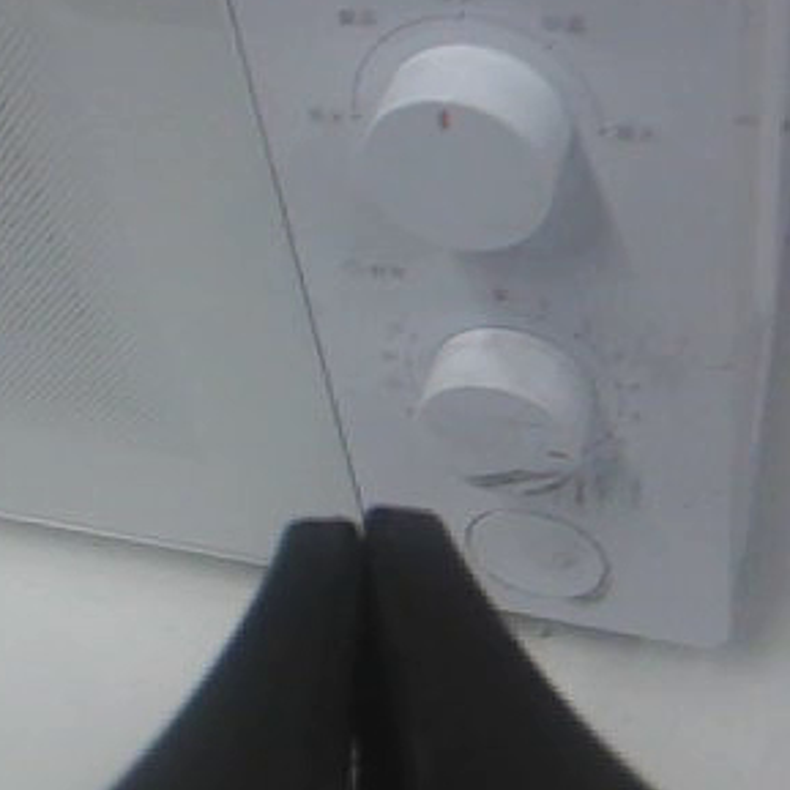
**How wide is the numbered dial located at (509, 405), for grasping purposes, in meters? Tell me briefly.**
The real-world width of the numbered dial located at (509, 405) is close to 0.036 m.

